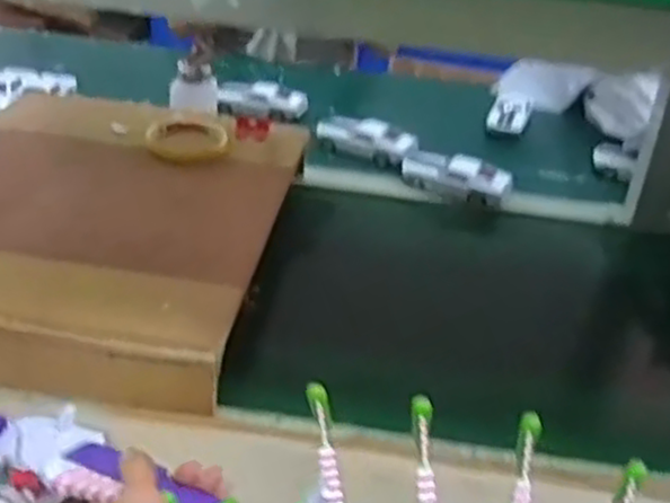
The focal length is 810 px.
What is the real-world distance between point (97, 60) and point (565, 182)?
77.2 cm

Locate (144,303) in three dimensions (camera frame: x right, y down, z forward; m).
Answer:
(-0.151, 0.042, 0.647)

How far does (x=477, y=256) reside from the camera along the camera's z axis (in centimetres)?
103.6

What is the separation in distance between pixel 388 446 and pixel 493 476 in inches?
3.26

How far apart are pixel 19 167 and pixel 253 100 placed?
373 mm

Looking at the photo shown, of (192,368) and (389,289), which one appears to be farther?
(389,289)

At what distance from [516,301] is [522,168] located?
200 millimetres

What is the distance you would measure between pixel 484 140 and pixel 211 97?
1.281 feet

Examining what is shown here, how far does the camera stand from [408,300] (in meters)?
1.04

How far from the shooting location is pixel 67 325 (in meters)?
0.62

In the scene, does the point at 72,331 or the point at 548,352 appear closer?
the point at 72,331

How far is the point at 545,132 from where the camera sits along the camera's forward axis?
1.27 meters

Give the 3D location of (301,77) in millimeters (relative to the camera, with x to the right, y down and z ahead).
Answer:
(-53, -280, 1307)

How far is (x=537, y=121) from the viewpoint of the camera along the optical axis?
127.6 centimetres

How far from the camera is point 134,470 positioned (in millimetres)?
497

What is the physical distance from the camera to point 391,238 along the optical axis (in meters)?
1.05

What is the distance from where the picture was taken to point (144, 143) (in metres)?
0.89

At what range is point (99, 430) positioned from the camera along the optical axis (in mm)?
597

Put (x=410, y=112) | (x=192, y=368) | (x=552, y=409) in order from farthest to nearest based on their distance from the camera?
(x=410, y=112), (x=552, y=409), (x=192, y=368)

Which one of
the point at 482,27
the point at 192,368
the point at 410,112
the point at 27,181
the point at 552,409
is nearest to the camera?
the point at 482,27

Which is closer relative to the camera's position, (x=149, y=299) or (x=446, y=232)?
(x=149, y=299)

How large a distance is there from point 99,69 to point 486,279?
72.6 centimetres

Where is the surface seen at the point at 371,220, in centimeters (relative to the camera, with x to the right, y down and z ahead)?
(4.7, -4.0, 105.0)
